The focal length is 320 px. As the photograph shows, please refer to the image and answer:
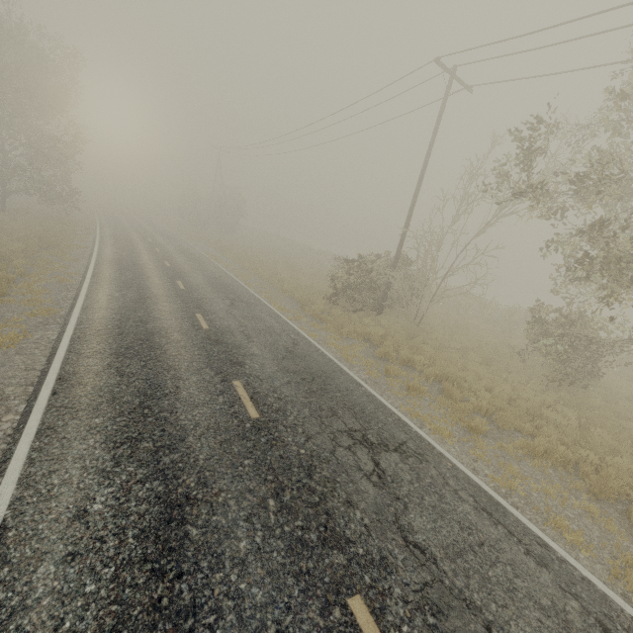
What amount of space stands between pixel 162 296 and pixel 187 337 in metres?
4.40

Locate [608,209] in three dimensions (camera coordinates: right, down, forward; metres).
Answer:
(9.44, -3.47, 10.23)

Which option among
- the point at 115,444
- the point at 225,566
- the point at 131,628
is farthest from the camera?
the point at 115,444

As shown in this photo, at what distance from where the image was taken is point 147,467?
4.86 meters

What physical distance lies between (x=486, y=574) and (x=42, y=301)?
13.8m

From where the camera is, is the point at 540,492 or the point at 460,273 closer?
the point at 540,492

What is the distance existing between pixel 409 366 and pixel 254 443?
24.7ft

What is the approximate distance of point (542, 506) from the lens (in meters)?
6.06

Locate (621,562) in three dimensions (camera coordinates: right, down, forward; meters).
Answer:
(5.01, 4.03, 5.20)

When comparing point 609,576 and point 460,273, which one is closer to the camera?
point 609,576

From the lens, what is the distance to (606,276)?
8.45 meters

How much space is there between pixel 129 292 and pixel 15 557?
1077 centimetres

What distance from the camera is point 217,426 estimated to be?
6.00m

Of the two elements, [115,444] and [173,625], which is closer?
[173,625]

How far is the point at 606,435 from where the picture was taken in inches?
350

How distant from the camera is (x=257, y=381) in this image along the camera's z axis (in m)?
7.90

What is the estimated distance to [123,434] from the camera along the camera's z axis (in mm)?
5414

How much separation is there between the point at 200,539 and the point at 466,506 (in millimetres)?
4278

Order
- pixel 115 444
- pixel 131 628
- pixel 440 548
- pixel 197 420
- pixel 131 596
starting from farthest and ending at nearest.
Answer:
pixel 197 420 > pixel 115 444 > pixel 440 548 > pixel 131 596 > pixel 131 628

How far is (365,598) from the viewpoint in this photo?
3.66 meters

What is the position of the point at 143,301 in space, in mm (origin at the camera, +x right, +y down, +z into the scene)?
(-6535, -580, 11984)

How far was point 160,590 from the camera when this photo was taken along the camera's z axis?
11.1 ft

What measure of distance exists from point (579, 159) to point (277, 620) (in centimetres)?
1015
